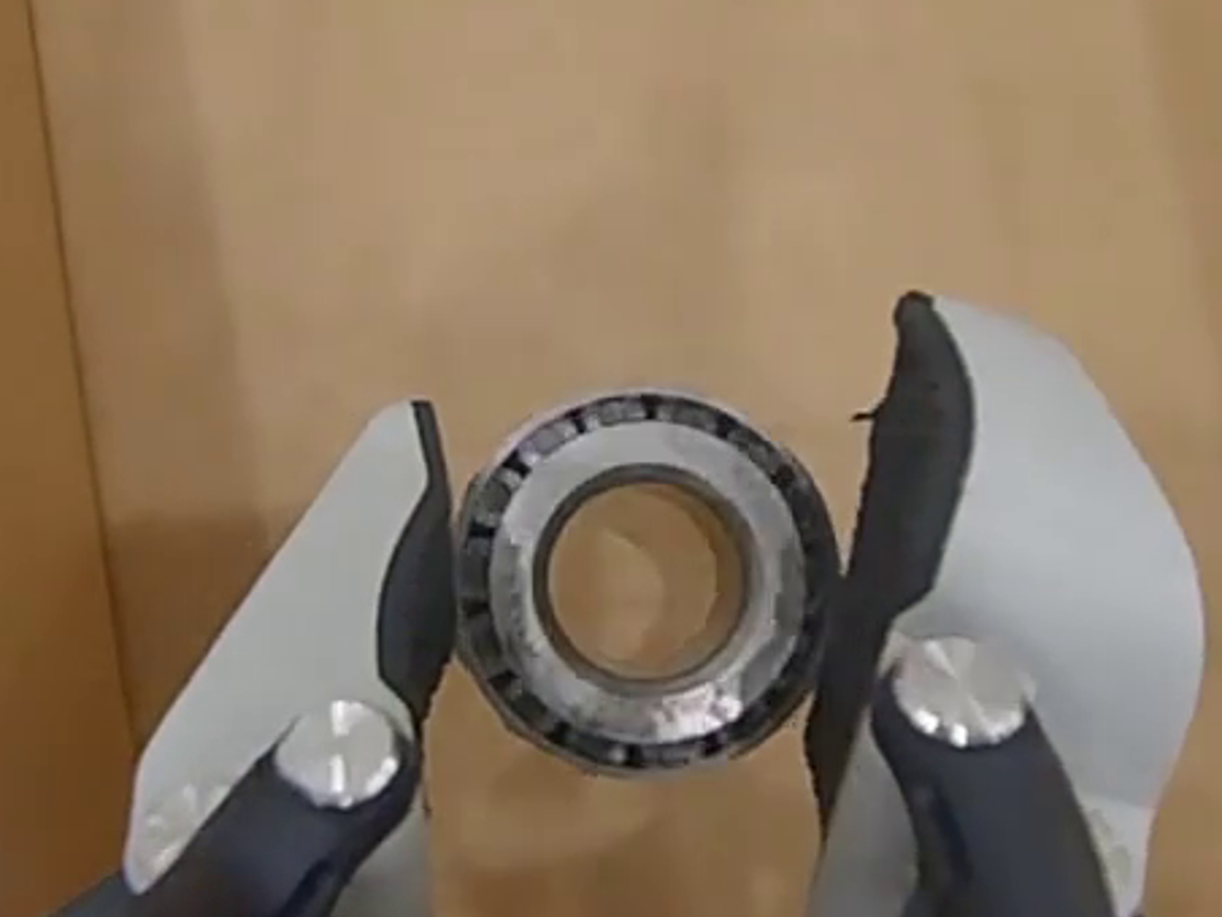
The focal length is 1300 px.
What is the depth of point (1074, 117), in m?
0.182
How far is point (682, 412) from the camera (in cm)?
11.9
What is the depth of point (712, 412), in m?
0.119
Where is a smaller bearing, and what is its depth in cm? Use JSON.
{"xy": [696, 685], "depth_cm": 11.9}
